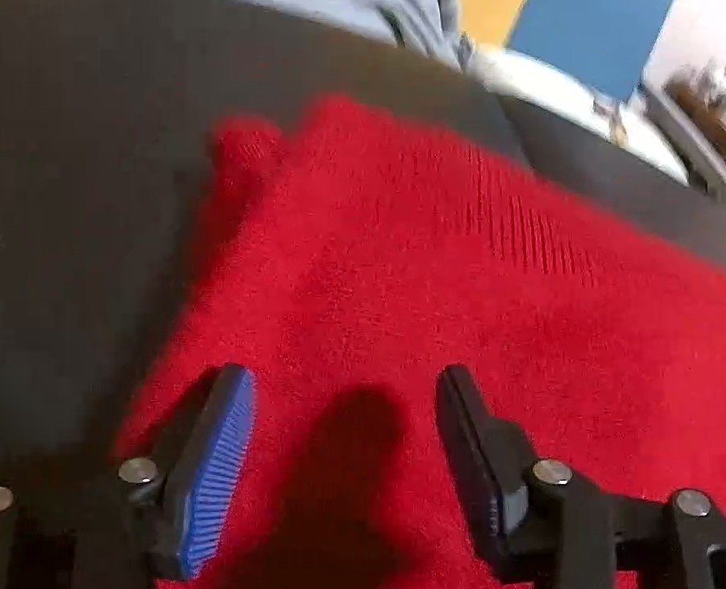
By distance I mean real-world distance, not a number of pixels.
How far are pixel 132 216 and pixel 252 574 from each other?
137mm

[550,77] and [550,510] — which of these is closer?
[550,510]

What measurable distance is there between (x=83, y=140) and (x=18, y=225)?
58 mm

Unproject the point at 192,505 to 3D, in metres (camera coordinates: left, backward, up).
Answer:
(0.026, -0.070, -0.034)

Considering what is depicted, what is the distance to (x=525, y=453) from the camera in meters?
0.085

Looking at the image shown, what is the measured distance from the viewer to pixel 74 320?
0.453ft

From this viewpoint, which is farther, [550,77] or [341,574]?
[550,77]

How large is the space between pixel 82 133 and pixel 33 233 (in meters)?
0.065

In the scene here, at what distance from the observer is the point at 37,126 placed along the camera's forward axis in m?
0.181

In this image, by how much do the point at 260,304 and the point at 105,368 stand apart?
0.053m

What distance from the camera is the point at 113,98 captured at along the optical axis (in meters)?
0.212

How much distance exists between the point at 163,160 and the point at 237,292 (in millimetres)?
103

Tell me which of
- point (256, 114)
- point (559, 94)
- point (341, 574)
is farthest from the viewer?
point (559, 94)

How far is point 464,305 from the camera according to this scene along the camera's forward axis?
15.7cm

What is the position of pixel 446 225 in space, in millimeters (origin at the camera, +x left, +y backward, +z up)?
(-30, -172, 24)

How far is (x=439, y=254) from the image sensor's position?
0.164 meters

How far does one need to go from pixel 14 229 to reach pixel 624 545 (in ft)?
0.648

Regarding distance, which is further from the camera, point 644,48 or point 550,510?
point 644,48

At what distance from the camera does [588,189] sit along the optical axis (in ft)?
1.227

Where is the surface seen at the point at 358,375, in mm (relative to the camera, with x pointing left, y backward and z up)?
(1, -133, -22)

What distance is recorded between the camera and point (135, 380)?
135mm

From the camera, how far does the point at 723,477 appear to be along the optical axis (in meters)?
0.152

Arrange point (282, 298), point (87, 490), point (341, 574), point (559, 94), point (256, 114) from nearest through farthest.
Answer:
1. point (87, 490)
2. point (341, 574)
3. point (282, 298)
4. point (256, 114)
5. point (559, 94)
